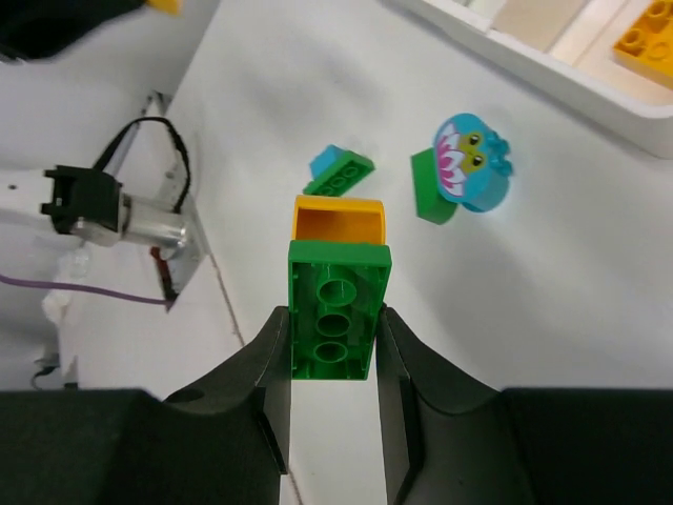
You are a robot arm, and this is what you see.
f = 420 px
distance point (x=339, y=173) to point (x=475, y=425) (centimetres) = 33.8
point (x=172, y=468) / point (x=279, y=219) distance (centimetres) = 42.1
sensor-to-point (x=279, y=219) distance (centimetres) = 45.6
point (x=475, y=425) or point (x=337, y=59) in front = point (x=475, y=425)
